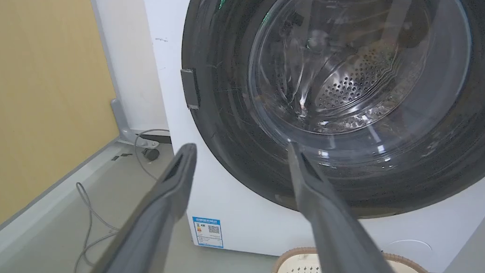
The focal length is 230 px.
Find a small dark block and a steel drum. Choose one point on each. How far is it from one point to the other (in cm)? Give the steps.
Small dark block: at (190, 88), depth ≈ 34.5 cm
Steel drum: at (358, 81), depth ≈ 38.0 cm
Offset in the image plane ≈ 27.1 cm
Depth offset = 38.0 − 34.5 = 3.5 cm
Distance = √(offset in the image plane² + depth offset²) = √(27.1² + 3.5²) = 27.3 cm
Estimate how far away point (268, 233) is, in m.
0.53
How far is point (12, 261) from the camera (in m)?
0.60
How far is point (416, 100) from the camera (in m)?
0.37
